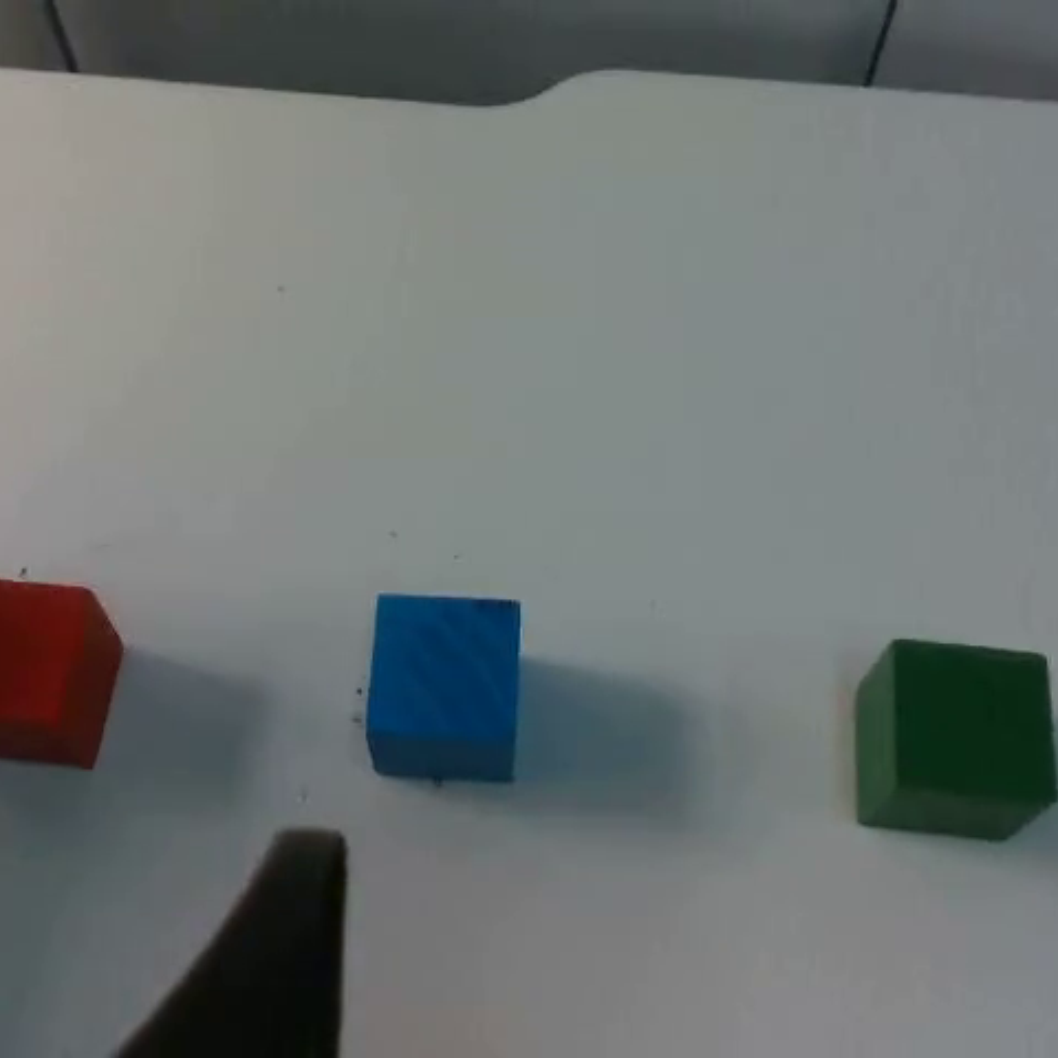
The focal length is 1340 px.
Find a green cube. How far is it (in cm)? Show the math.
Position in the image: (953, 739)
Opposite edges: (854, 729), (1053, 750)
Span in the image = sqrt((1053 - 854)^2 + (750 - 729)^2) = 200 px
Real span ≈ 6.5 cm
Depth = focal length * real span / span in the image = 1340 * 6.5 / 200 = 43.5 cm
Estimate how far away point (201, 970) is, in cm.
9.0
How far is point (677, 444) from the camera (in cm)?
53.6
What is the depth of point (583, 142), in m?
0.613
